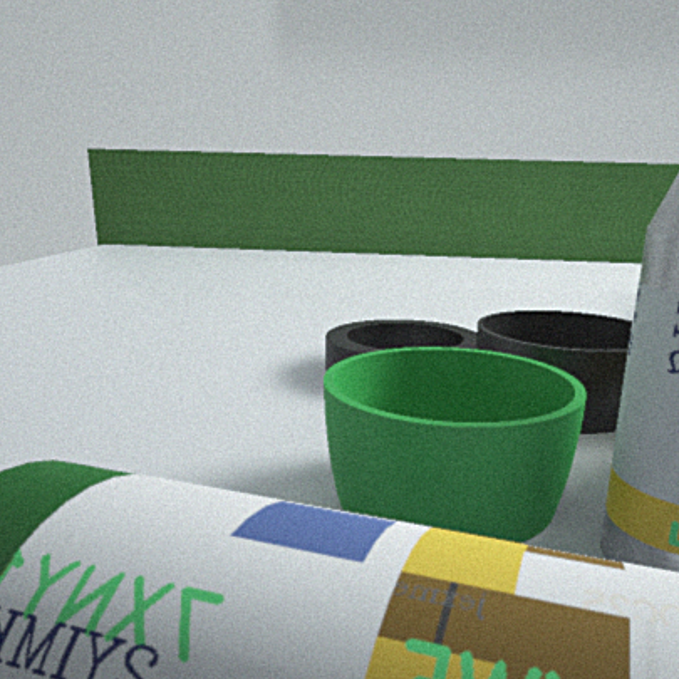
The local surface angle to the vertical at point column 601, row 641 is 78°.
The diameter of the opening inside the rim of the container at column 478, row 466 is 9.2 centimetres.
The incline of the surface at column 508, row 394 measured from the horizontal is 85°.
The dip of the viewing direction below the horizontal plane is 14°.
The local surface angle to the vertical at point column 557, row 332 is 3°.
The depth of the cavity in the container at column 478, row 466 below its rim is 4.6 centimetres.
